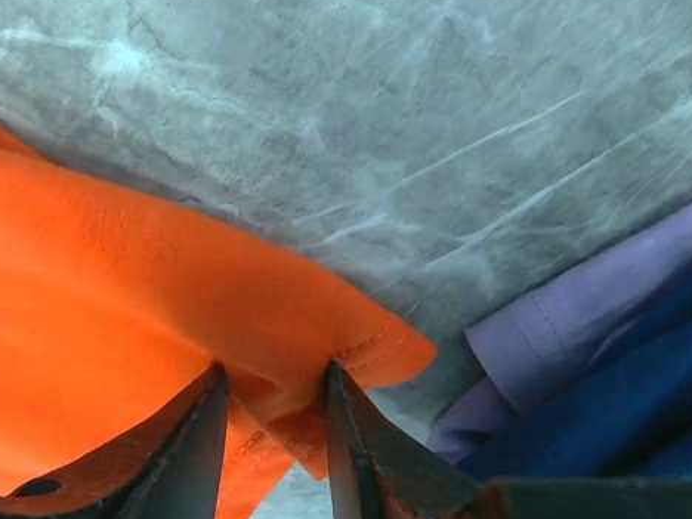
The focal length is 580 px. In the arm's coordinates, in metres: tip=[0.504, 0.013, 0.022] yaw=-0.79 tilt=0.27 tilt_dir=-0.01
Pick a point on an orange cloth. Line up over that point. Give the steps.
Orange cloth: at (12, 303)
Where the gripper would land: (274, 379)
Gap right in the image: about -0.057 m
Gap up in the image: about 0.031 m
Image right, in the arm's axes = (cos(yaw), sin(yaw)) = (cos(-0.79), sin(-0.79)) = (0.704, -0.710)
Image up, in the arm's axes = (-sin(yaw), cos(yaw)) = (0.710, 0.704)
Move = gap right * image right + gap up * image up = -0.057 * (0.704, -0.710) + 0.031 * (0.710, 0.704) = (-0.018, 0.062) m
Goal = tip + move = (0.504, 0.013) + (-0.018, 0.062) = (0.486, 0.075) m
Distance to move = sqrt((-0.018)^2 + 0.062^2) = 0.065 m
Lined up before the move (within 0.02 m)? 0.065 >= 0.02, so no
